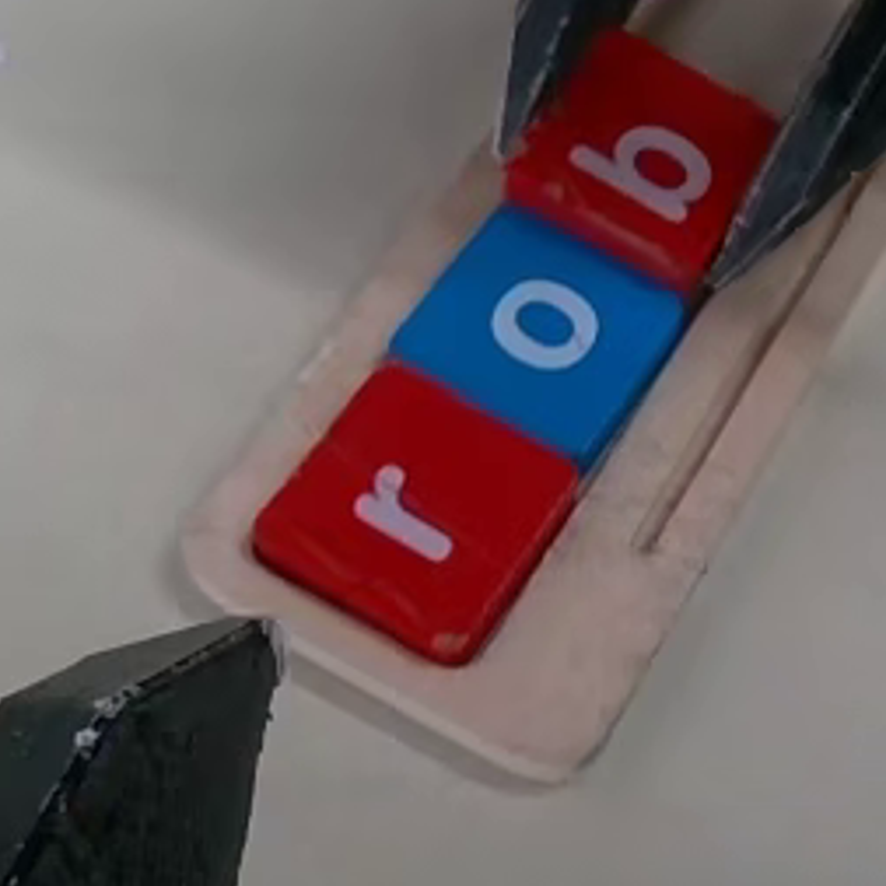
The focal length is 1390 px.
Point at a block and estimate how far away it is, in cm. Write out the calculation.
Pixel: (537, 327)
Opposite edges: (443, 273), (642, 390)
Size in pixels = sqrt((642 - 443)^2 + (390 - 273)^2) = 231 px
Actual size ≈ 3.1 cm
Distance from the camera = focal length * actual size / size in pixels = 1390 * 3.1 / 231 = 18.7 cm
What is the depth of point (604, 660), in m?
0.17
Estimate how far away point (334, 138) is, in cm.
20.7
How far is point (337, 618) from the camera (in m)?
0.17
